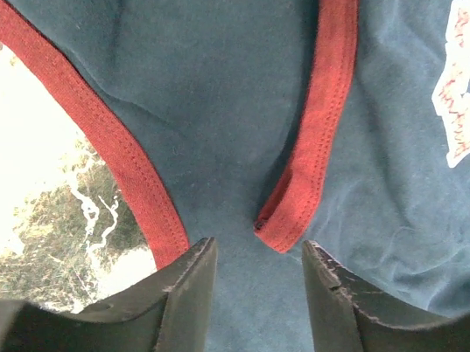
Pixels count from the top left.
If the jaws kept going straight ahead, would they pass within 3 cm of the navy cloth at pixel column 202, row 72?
No.
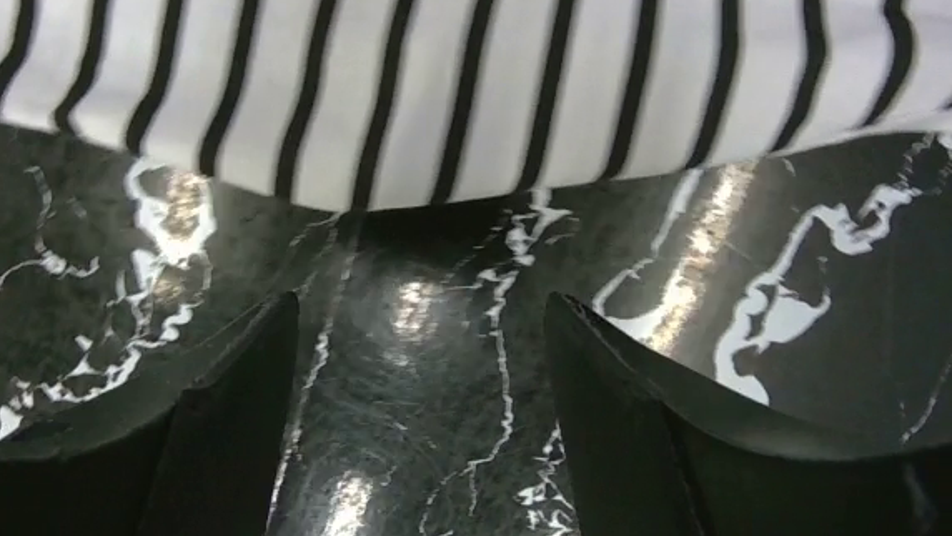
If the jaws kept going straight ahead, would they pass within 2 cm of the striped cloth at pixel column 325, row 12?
No.
